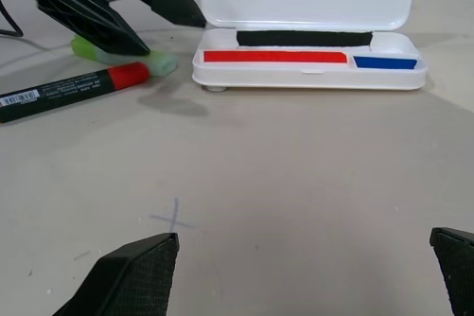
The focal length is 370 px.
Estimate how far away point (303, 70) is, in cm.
30.6
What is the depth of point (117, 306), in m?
0.065
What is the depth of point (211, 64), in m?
0.305
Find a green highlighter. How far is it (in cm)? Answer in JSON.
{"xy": [162, 62], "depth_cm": 33.8}
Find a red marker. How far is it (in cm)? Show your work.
Pixel: (2, 108)
Opposite edges: (62, 79), (68, 104)
Span in the image = sqrt((68 - 62)^2 + (104 - 79)^2) = 26 px
Physical span: about 2.0 cm
Distance = focal length * physical span / span in the image = 370 * 2.0 / 26 = 28.5 cm
